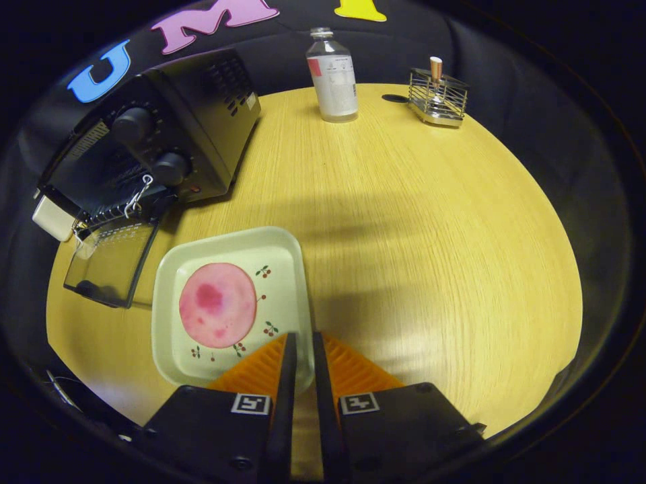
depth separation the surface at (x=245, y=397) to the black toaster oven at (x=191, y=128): 8 centimeters
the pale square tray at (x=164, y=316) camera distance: 15 centimeters
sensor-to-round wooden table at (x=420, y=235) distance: 17 centimeters
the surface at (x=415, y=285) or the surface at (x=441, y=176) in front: the surface at (x=415, y=285)
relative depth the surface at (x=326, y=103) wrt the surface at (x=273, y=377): 18 centimeters
